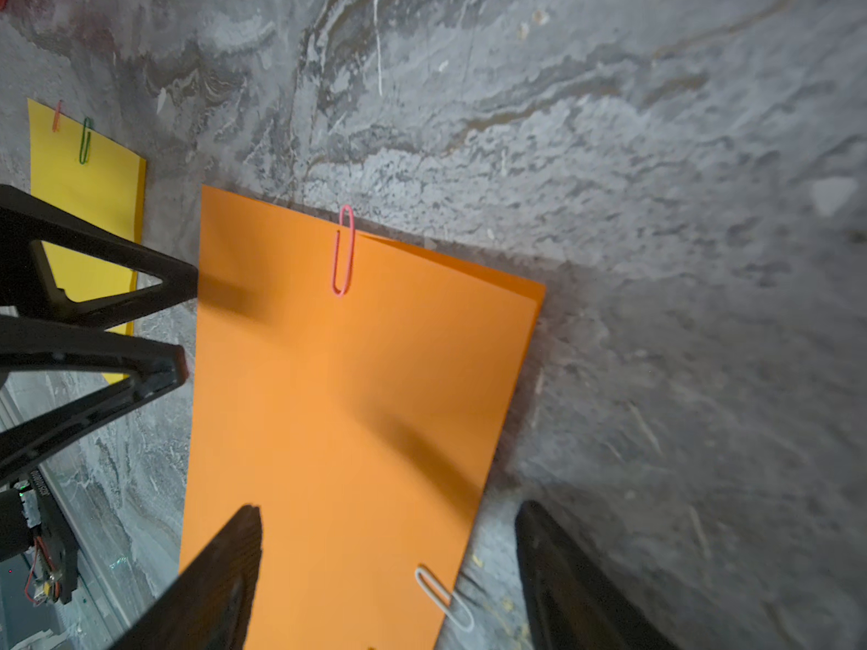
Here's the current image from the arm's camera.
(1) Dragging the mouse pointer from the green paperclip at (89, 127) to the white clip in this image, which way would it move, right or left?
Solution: right
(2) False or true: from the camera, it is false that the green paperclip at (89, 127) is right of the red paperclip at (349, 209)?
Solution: true
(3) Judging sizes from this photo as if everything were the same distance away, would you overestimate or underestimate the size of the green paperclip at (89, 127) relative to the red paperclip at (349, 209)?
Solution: underestimate
